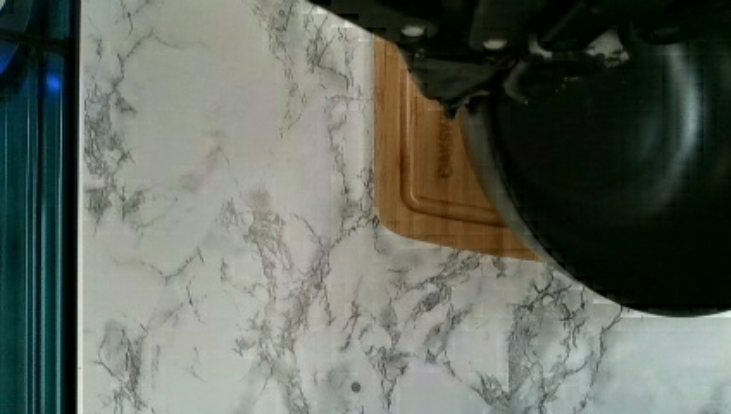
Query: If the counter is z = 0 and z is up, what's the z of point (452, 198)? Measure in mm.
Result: 19 mm
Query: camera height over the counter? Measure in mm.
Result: 308 mm
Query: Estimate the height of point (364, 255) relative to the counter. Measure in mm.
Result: 0 mm
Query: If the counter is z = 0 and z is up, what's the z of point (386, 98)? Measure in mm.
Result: 19 mm
